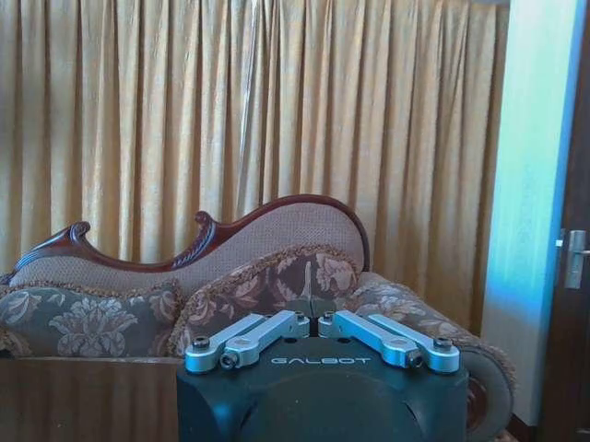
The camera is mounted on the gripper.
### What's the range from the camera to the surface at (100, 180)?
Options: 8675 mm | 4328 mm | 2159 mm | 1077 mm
2159 mm

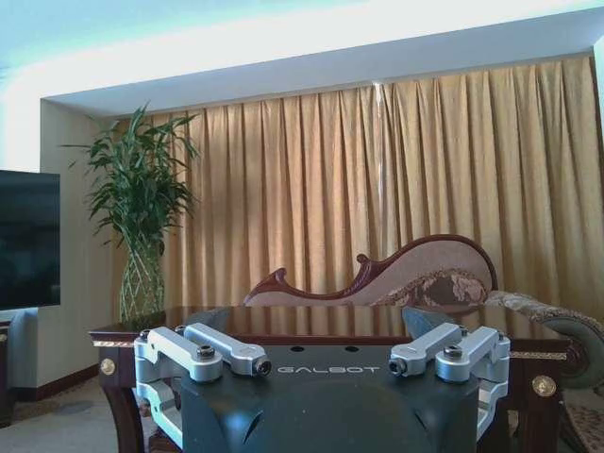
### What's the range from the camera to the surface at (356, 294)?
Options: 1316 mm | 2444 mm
2444 mm

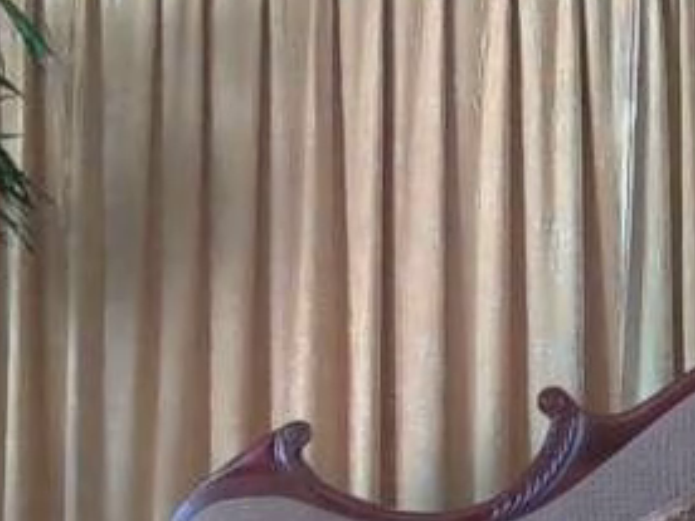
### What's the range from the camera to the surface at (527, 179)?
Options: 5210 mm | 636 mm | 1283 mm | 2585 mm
2585 mm

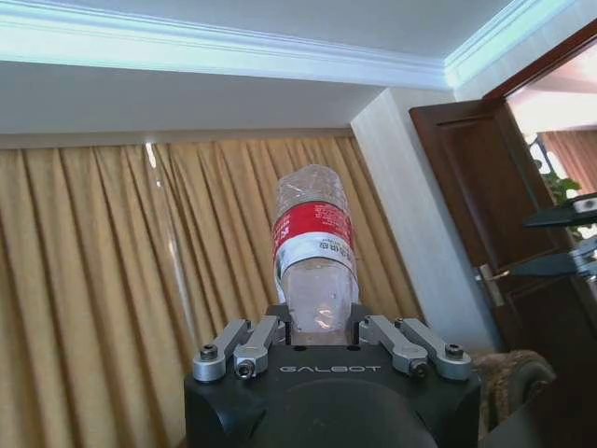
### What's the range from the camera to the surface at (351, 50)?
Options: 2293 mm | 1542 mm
2293 mm

